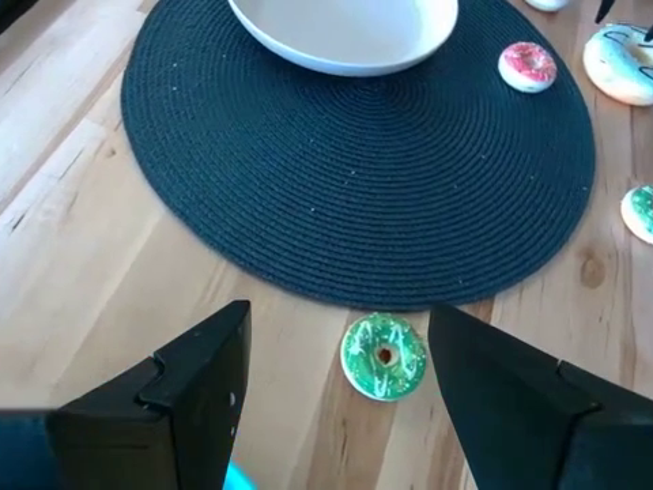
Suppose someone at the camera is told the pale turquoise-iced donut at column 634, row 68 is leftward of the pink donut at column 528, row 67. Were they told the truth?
no
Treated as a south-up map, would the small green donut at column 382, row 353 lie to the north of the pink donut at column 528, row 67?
yes
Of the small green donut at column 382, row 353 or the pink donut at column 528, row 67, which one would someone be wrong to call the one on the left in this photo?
the pink donut
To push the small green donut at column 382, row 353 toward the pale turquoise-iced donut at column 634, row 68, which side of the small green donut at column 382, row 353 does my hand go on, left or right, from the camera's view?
left
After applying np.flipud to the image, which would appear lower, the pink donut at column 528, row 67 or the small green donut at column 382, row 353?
the pink donut
